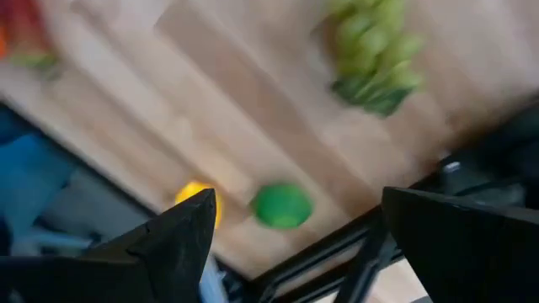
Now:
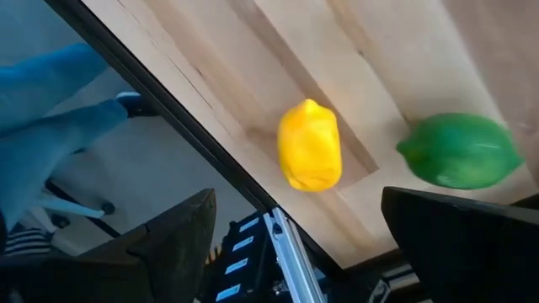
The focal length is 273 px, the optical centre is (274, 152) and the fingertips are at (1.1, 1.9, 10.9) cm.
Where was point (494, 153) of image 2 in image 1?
[296, 209]
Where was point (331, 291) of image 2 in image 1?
[241, 299]
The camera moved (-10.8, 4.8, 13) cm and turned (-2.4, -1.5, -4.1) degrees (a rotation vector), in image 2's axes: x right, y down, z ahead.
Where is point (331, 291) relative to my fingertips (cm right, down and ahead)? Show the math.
Match in image 1: (241, 299)
Lens distortion: small
Without the rotation = (241, 299) rotated by (2.4, 1.5, 4.1) degrees = (239, 282)
Disparity in x = 239 - 331 = -92 px
Pixels from centre = 239 - 274 = -35 px
Depth = (focal length * move right - pixels from centre * move ahead) / disparity = (273 * (-10.8) - (-35) * 13) / (-92) = (-2948.4 - (-455)) / (-92) = -2493.4 / (-92) = 27.1 cm
Right of the camera ≈ 5.7 cm
Down from the camera ≈ 13.9 cm
Offset = (right, down, depth) - fingertips = (5.7, 13.9, 27.1) - (1.1, 1.9, 10.9) = (4.6, 12.0, 16.2) cm
Would closing now pinch that exact spot? no
